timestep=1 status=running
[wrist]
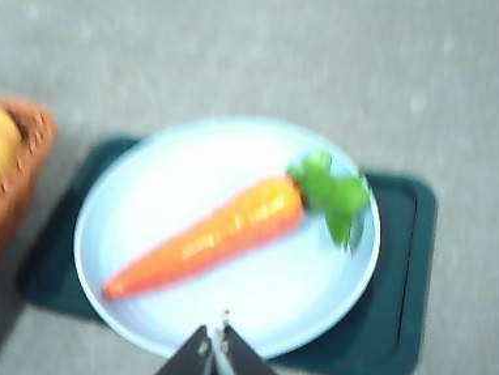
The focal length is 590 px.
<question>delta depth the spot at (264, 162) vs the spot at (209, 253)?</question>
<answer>~7 centimetres</answer>
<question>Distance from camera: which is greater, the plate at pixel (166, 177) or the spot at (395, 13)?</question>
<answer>The spot at (395, 13)</answer>
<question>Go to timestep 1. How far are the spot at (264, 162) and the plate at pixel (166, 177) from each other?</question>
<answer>~7 centimetres</answer>
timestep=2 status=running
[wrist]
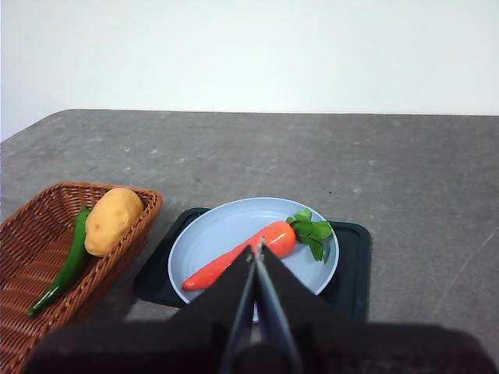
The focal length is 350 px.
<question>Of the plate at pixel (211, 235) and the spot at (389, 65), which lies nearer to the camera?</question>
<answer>The plate at pixel (211, 235)</answer>
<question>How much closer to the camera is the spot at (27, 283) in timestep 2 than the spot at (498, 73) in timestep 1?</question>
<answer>8 centimetres</answer>
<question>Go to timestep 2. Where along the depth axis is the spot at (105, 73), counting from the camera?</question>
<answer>~88 centimetres</answer>
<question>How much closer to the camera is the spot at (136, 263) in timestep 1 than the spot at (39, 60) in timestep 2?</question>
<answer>55 centimetres</answer>
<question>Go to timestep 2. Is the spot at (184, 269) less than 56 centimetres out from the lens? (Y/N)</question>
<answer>Y</answer>
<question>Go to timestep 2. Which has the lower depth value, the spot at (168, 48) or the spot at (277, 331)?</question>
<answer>The spot at (277, 331)</answer>
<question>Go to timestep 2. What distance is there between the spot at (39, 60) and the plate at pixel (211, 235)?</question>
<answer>~78 centimetres</answer>
